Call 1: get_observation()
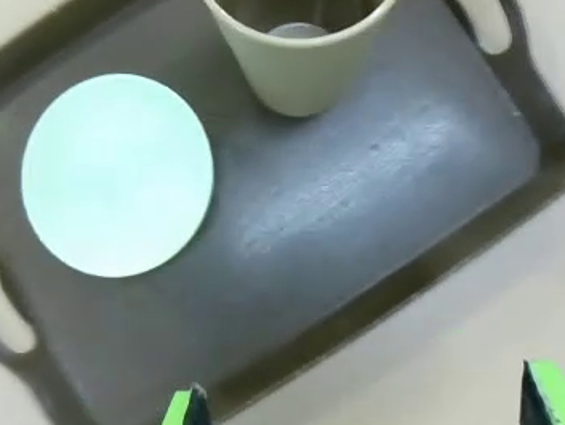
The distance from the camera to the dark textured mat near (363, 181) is 369 mm.
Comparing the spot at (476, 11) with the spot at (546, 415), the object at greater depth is the spot at (476, 11).
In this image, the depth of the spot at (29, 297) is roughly 371 mm.
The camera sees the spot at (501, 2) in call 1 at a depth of 348 mm.
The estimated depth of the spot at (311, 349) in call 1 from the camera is 348 mm.
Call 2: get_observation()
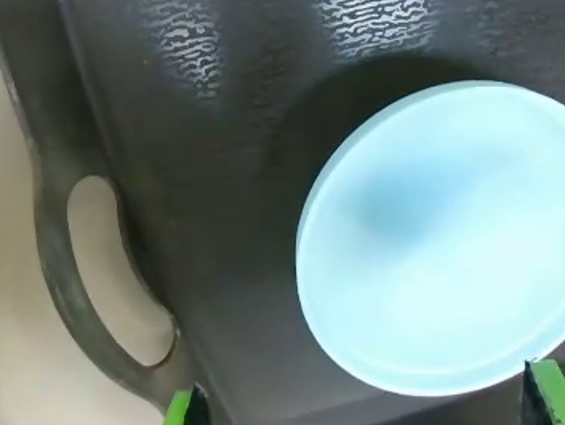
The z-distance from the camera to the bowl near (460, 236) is 176 mm.
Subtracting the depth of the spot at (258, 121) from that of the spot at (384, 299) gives -28 mm.
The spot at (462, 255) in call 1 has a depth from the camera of 344 mm.
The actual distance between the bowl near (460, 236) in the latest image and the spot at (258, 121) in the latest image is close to 85 mm.
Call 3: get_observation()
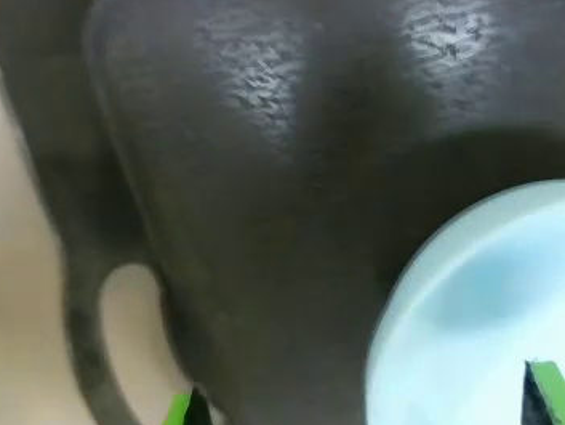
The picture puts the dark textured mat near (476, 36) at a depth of 155 mm.
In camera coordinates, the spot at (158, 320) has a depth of 198 mm.
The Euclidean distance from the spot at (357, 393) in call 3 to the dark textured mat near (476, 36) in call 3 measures 133 mm.
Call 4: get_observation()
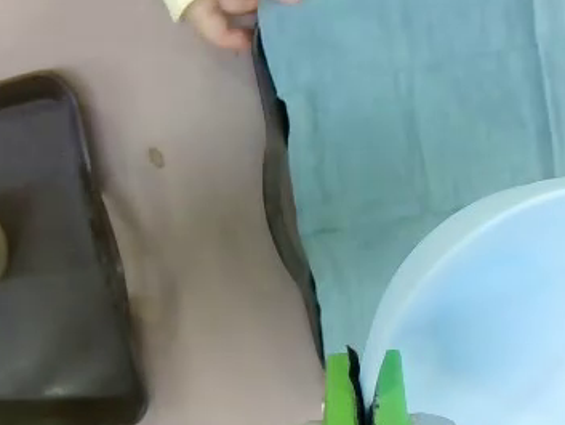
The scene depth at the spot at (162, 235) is 441 mm.
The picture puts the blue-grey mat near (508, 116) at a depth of 395 mm.
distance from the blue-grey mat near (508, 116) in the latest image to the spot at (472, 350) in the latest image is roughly 262 mm
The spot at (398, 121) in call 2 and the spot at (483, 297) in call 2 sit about 71 mm from each other.
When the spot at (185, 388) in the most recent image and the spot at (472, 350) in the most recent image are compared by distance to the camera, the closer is the spot at (472, 350) in the most recent image.
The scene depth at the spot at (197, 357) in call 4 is 459 mm.
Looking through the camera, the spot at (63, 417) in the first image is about 350 mm away.
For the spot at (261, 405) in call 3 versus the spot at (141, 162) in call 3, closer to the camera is the spot at (141, 162) in call 3.
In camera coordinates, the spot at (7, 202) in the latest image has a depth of 442 mm.
